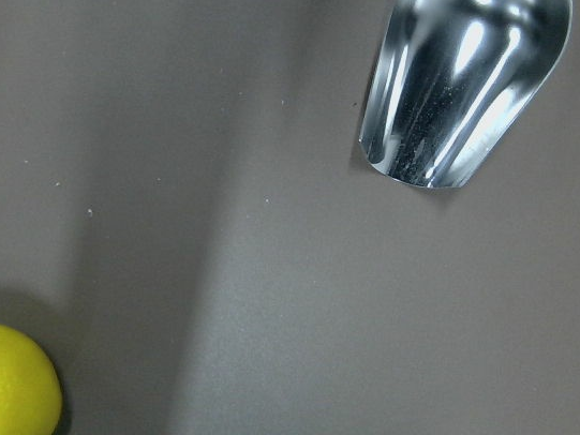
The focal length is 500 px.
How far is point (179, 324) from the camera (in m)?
0.326
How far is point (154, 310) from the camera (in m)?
0.325
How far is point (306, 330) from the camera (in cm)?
32.8
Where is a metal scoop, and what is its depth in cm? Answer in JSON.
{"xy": [475, 39], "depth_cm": 28.5}
